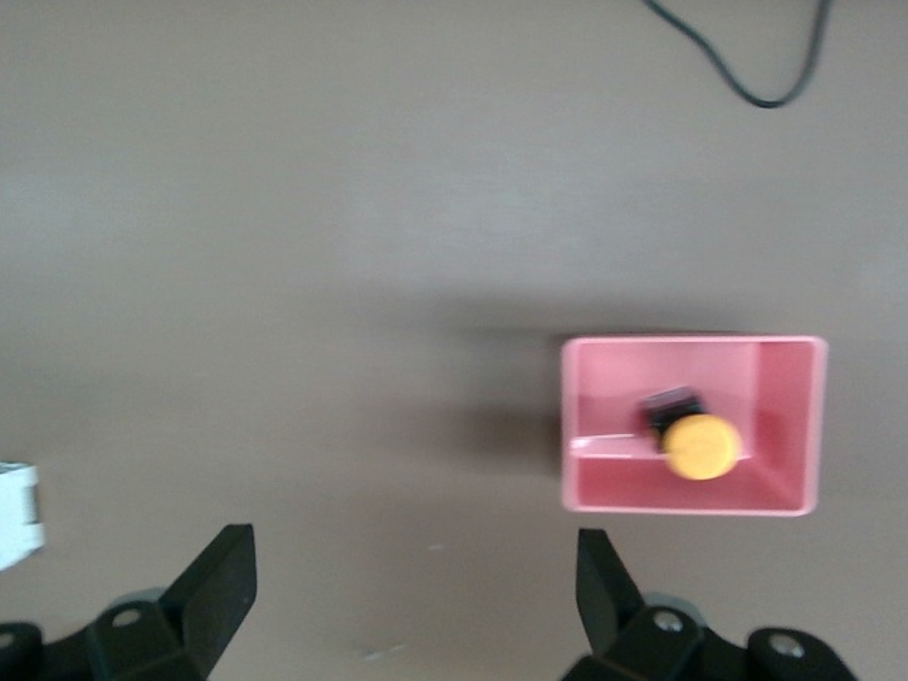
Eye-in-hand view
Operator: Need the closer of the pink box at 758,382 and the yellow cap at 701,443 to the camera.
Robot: Looks like the yellow cap.
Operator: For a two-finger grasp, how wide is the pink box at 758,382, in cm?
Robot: 15.3 centimeters or so.
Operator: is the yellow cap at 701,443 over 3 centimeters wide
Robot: Yes.
